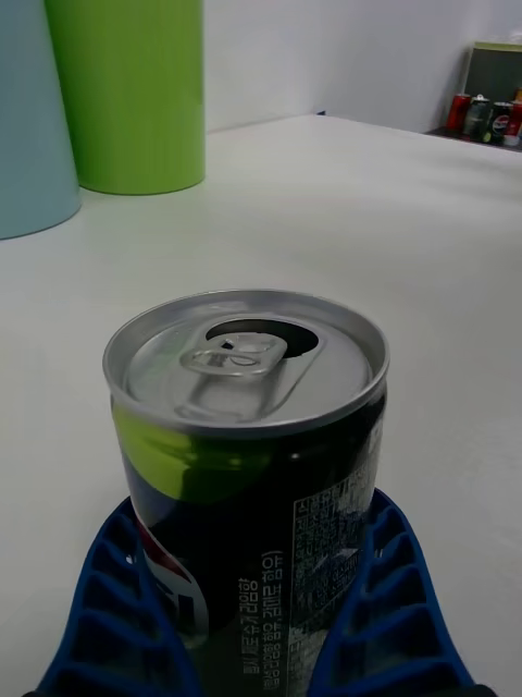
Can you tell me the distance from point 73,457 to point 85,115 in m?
0.354

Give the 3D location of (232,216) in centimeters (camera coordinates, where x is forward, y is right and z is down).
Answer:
(41.2, -2.6, -13.0)

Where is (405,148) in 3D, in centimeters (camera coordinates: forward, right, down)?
(66.5, 22.8, -31.6)

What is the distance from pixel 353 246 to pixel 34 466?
0.291m

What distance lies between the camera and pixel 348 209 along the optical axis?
43.6cm

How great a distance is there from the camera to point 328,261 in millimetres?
341

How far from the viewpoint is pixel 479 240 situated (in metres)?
0.388

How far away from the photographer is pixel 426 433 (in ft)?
0.662

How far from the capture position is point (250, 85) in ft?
2.317

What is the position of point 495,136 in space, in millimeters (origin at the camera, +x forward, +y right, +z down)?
(1273, 710, -643)

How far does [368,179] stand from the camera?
0.526 m

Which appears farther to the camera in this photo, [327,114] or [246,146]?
[327,114]

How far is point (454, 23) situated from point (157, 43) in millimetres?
1164

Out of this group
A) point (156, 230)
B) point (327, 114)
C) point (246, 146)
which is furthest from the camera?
point (327, 114)

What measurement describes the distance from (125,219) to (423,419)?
0.319 m

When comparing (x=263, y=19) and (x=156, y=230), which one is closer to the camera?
(x=156, y=230)

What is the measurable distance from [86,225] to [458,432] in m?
0.343

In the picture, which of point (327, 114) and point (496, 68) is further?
point (496, 68)

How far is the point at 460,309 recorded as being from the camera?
0.291 meters

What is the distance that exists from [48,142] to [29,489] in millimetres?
299

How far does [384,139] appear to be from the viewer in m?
0.708

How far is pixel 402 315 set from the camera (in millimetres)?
283

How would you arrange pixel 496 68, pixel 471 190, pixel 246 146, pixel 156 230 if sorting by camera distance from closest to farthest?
pixel 156 230, pixel 471 190, pixel 246 146, pixel 496 68
